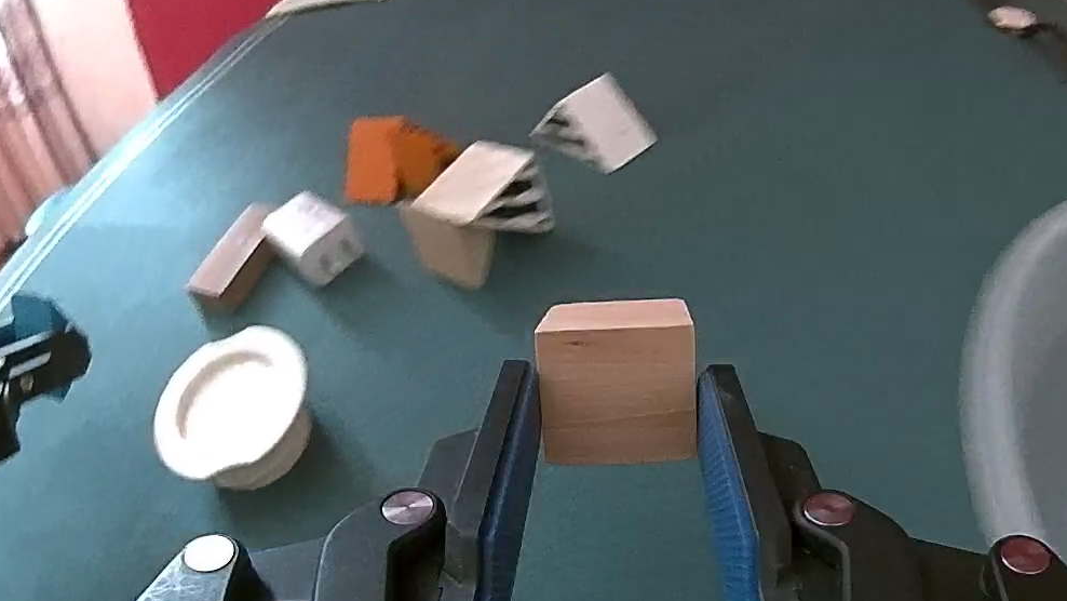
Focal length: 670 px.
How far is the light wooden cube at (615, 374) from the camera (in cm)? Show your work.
True span ≈ 3.1 cm
Edge pixels: (613, 302), (619, 463)
Apparent span = √((619 - 613)² + (463 - 302)²) = 161 px
Depth = focal length × true span / apparent span = 670 × 3.1 / 161 = 12.9 cm
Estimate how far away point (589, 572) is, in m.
0.164
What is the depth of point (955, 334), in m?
0.208
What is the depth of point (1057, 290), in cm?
18.9
